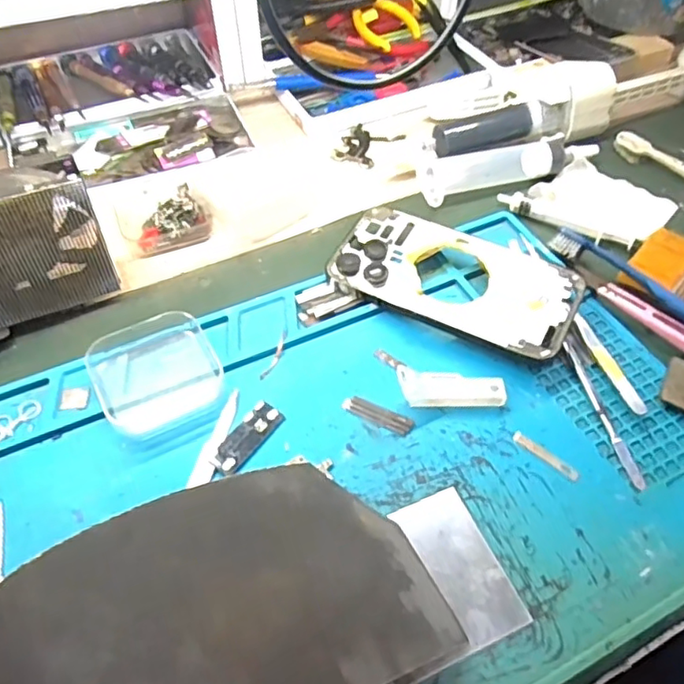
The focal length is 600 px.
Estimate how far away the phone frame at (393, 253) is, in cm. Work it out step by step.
Edge pixels: (345, 239), (571, 322)
Actual span ≈ 14.6 cm
Span in the image = √((571 - 345)² + (322 - 239)²) = 241 px
Depth = focal length · actual span / span in the image = 600 · 14.6 / 241 = 36.3 cm
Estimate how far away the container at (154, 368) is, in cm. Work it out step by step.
Edge pixels: (97, 400), (216, 352)
Actual span ≈ 6.9 cm
Span in the image = √((216 - 97)² + (400 - 352)²) = 128 px
Depth = focal length · actual span / span in the image = 600 · 6.9 / 128 = 32.3 cm
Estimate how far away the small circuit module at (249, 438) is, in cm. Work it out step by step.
Edge pixels: (274, 407), (217, 471)
Actual span ≈ 4.4 cm
Span in the image = √((274 - 217)² + (471 - 407)²) = 86 px
Depth = focal length · actual span / span in the image = 600 · 4.4 / 86 = 30.7 cm
